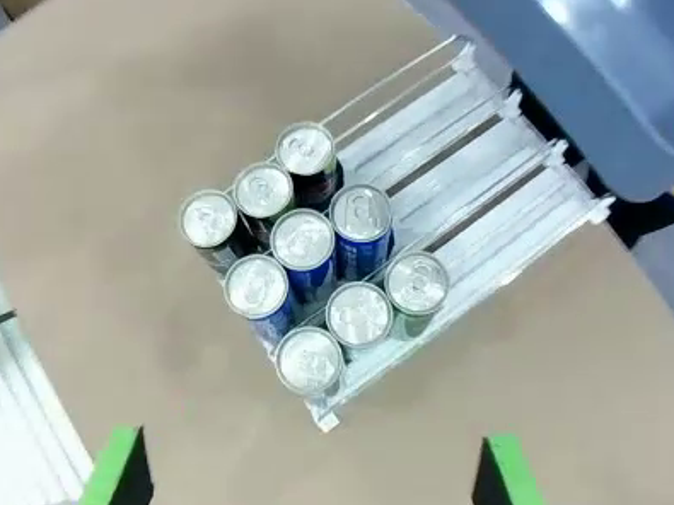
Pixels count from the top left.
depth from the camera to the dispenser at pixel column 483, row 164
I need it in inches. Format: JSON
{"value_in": 25.7}
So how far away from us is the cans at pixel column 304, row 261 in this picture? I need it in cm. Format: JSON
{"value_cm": 48.5}
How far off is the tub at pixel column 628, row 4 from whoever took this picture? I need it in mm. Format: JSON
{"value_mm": 427}
